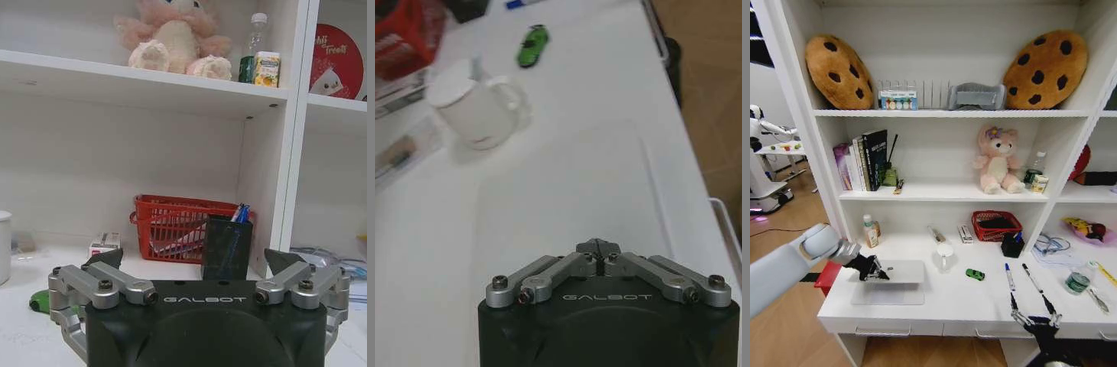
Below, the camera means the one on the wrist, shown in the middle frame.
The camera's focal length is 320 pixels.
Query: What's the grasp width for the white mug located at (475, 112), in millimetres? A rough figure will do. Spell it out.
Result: One hundred three millimetres
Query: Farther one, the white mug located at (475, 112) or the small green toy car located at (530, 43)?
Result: The small green toy car
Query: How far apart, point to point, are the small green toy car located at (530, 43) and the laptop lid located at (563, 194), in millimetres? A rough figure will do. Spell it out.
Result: Three hundred one millimetres
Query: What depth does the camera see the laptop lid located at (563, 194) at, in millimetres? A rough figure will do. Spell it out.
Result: Three hundred seventy-two millimetres
